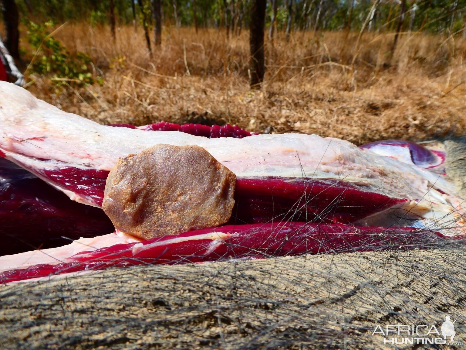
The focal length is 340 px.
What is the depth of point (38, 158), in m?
1.123
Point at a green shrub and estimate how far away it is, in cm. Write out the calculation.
Position in the image: (57, 58)
Opposite edges: (27, 25), (86, 84)
Span in the image = sqrt((86 - 27)^2 + (84 - 25)^2) = 83 px
Actual span ≈ 70.0 cm
Distance = focal length * actual span / span in the image = 340 * 70.0 / 83 = 286.7 cm
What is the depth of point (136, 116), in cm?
250.5
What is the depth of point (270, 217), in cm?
115.9
